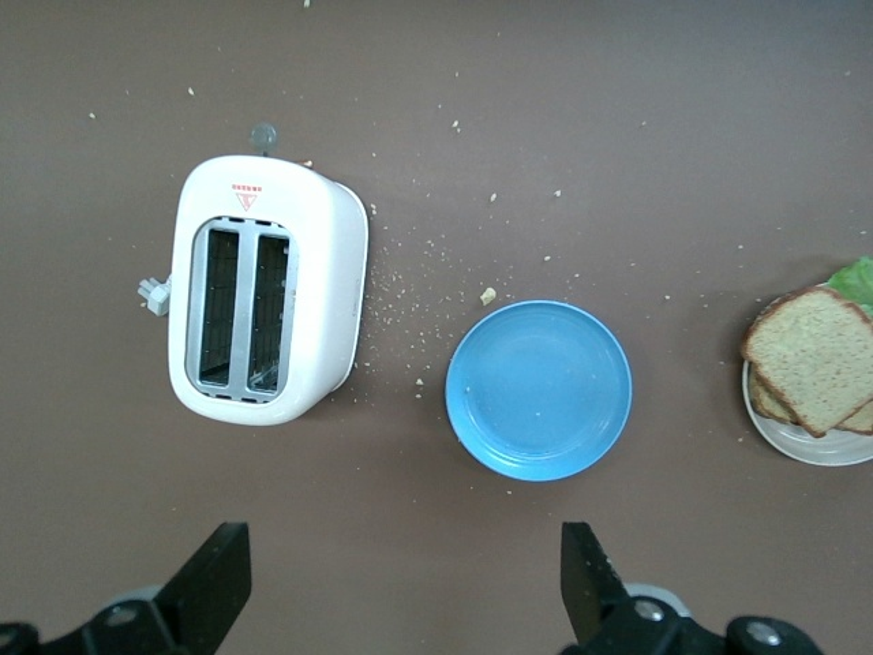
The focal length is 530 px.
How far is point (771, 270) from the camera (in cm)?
56.2
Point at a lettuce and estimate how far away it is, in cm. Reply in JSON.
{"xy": [853, 280], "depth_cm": 51.7}
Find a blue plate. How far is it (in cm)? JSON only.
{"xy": [538, 385], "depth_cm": 58.4}
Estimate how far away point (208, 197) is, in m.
0.42
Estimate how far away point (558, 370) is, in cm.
58.0
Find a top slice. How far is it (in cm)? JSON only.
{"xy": [808, 347], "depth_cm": 51.3}
